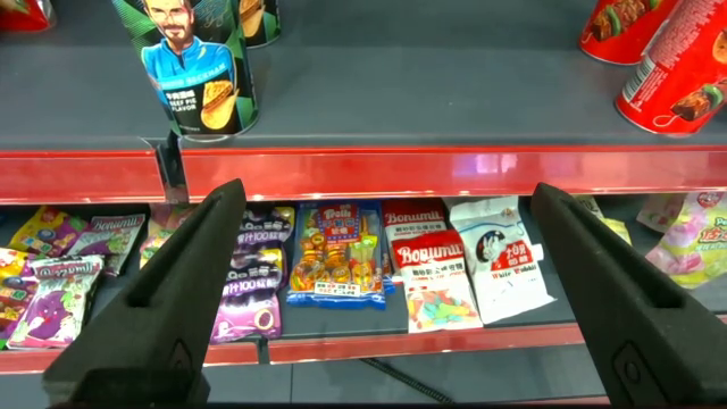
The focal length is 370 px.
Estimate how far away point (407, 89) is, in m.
0.321
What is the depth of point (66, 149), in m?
0.264
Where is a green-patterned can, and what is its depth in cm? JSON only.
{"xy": [187, 41], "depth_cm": 21.4}
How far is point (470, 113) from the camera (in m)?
0.303
